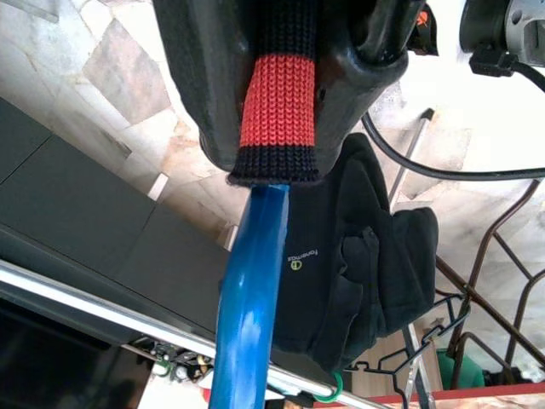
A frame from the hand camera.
(1) Which is closer: the spot at x=130, y=72, the spot at x=335, y=242? Reply in plain English.
Solution: From the camera's viewpoint, the closer of the spot at x=130, y=72 and the spot at x=335, y=242 is the spot at x=335, y=242.
(2) Depth estimate for the spot at x=168, y=387, please. Reply in plain English.
Solution: The distance between the lens and the spot at x=168, y=387 is 53.1 in.
(3) how far away is the spot at x=60, y=153 from the spot at x=100, y=43
Reply in plain English.
Solution: A straight line from the spot at x=100, y=43 to the spot at x=60, y=153 would be 13.6 in long.
(4) Estimate how far from the lens the spot at x=100, y=43 is. Reply in plain English.
Solution: From the lens, the spot at x=100, y=43 is about 39.7 in away.
(5) Which object has the greater depth, the spot at x=478, y=126 or the spot at x=186, y=170? Reply in plain English.
Solution: From the camera's viewpoint, the farther of the spot at x=478, y=126 and the spot at x=186, y=170 is the spot at x=186, y=170.
